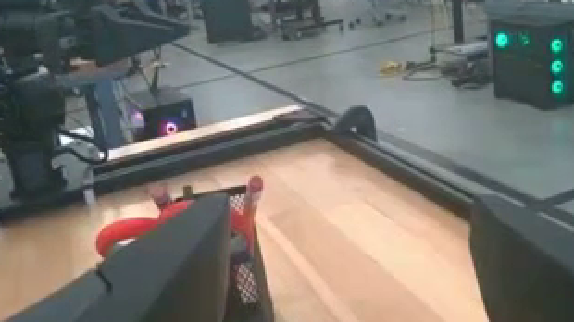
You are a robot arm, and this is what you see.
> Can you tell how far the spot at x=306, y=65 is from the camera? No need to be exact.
Close to 5.2 m.
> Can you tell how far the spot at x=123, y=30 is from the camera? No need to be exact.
Close to 0.6 m.
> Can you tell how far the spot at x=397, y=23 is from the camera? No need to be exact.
Close to 5.9 m.
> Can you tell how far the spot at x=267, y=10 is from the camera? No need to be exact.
Close to 5.9 m.
